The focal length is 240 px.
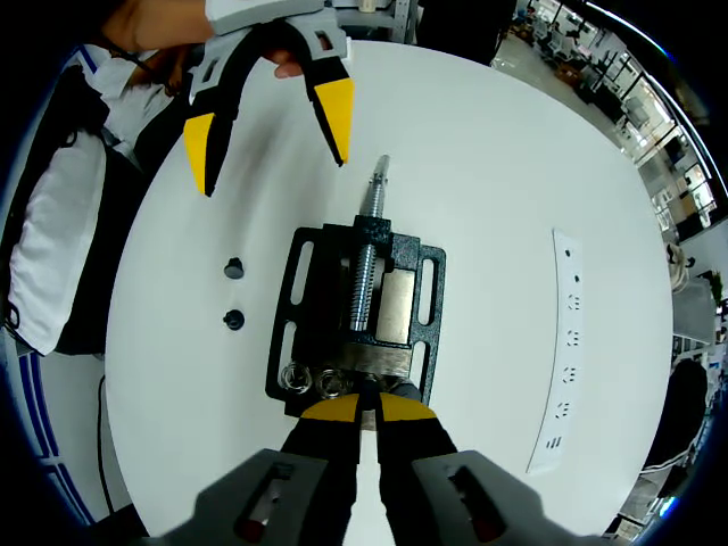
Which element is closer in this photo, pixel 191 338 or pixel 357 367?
pixel 357 367

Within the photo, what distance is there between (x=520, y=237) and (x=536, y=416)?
19.9 cm

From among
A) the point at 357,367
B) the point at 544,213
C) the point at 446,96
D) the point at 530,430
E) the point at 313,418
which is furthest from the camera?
the point at 446,96

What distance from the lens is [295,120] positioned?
253 millimetres

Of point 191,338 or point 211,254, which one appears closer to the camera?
point 191,338

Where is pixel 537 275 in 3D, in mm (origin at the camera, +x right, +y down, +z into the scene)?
(183, -5, 213)

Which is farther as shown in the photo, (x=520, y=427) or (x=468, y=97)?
(x=468, y=97)

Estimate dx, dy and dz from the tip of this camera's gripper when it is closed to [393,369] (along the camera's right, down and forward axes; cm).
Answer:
(1.2, -0.4, 2.3)

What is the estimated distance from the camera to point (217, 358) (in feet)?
0.606

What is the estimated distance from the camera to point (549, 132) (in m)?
0.280

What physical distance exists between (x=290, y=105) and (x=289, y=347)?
1.043 feet

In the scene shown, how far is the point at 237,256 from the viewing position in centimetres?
20.8

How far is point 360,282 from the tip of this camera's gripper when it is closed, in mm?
75

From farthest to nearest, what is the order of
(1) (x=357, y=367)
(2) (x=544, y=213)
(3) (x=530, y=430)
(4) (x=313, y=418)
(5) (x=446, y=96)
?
(5) (x=446, y=96) > (2) (x=544, y=213) > (3) (x=530, y=430) > (1) (x=357, y=367) > (4) (x=313, y=418)

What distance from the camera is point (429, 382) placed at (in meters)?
0.183

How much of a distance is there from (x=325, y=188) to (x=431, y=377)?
0.203m

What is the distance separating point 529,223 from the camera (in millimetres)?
228

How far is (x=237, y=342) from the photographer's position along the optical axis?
18.9 centimetres

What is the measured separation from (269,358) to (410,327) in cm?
12.1

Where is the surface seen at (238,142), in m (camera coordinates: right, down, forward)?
(-0.171, -0.181, 0.244)

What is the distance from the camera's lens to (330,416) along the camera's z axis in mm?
80

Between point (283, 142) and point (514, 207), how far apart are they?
0.283 m

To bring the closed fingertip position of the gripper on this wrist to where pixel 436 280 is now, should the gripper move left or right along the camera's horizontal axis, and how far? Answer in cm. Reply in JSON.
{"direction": "right", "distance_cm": 5.5}

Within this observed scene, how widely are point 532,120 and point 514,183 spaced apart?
0.697 ft

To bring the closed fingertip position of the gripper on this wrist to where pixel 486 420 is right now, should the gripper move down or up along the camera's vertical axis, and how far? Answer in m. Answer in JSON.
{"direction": "down", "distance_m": 0.070}

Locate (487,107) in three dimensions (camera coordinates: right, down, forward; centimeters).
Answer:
(19.3, -28.1, 27.8)

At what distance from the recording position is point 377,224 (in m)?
0.171
